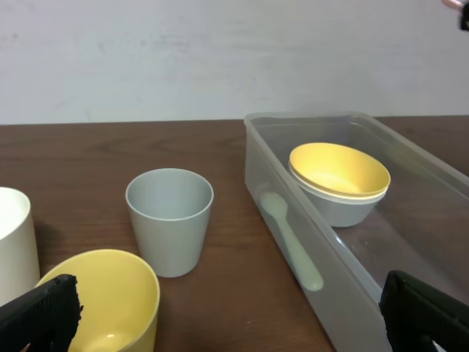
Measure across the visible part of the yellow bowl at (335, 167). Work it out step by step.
Real size ≈ 11.8 cm
Edges: (290, 154), (387, 186)
Size in pixels = √((387 − 290)² + (186 − 154)²) = 102 px
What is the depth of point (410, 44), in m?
0.63
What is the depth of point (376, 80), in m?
0.66
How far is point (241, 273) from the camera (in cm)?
31.8
